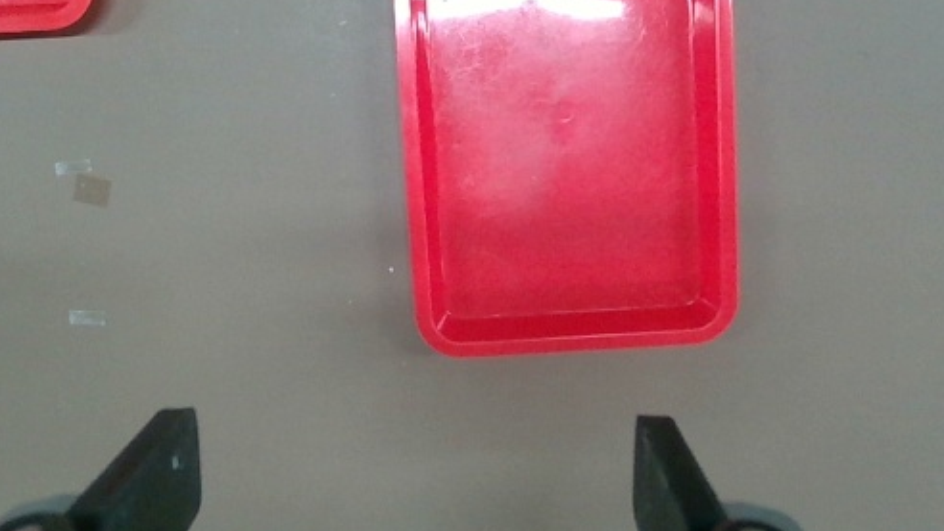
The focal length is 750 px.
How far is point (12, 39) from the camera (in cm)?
61.6
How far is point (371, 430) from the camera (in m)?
0.652
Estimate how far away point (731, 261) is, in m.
0.605
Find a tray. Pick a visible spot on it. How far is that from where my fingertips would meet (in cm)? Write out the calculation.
Where the fingertips would meet: at (424, 430), depth ≈ 16.4 cm
Tray: at (565, 62), depth ≈ 61.4 cm
Ahead = object depth - fingertip depth = 61.4 - 16.4 = 45.0 cm
Right of the fingertips ≈ 8.7 cm
Down from the fingertips ≈ -14.1 cm
Total distance = sqrt(ahead^2 + right^2 + down^2) = sqrt(45.0^2 + 8.7^2 + (-14.1)^2) = 48.0 cm
